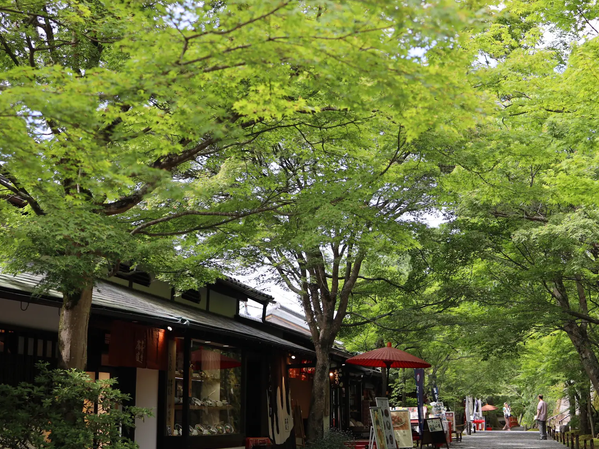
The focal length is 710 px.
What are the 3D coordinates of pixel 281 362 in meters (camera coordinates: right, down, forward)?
(-0.53, 4.24, 21.92)

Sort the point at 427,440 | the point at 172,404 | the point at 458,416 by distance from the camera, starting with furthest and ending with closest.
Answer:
the point at 458,416, the point at 427,440, the point at 172,404

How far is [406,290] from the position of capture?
66.7 ft

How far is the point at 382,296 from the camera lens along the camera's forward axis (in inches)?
877

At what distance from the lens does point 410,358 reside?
62.2 ft

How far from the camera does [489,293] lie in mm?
19769

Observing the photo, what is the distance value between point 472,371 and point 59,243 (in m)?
41.9

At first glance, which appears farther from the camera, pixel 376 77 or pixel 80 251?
pixel 80 251

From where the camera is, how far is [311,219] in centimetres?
953

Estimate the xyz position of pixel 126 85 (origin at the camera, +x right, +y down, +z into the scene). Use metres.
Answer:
(-1.29, -1.04, 5.40)

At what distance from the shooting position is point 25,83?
587 cm

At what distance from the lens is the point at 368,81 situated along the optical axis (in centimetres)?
657

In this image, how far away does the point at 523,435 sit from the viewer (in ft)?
149

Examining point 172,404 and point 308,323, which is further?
point 308,323

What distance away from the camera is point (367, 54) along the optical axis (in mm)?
5241

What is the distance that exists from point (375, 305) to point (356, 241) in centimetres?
1475

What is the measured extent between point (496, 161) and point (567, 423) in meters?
34.6

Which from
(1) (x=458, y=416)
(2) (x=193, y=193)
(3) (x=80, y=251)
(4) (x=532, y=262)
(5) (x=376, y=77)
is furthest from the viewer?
(1) (x=458, y=416)

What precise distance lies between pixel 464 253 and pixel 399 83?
45.7 feet

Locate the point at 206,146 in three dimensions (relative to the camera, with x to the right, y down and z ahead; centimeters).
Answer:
(-113, -94, 872)

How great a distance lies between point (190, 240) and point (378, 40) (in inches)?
271

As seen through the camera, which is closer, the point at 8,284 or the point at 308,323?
the point at 8,284

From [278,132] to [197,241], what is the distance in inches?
154
